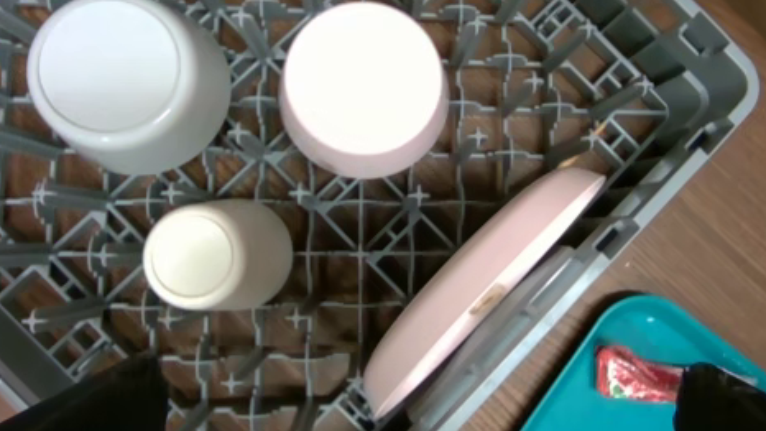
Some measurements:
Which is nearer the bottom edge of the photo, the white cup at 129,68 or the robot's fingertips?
the robot's fingertips
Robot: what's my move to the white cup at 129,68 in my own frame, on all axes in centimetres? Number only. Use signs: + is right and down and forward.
[-17.5, -0.2, 24.4]
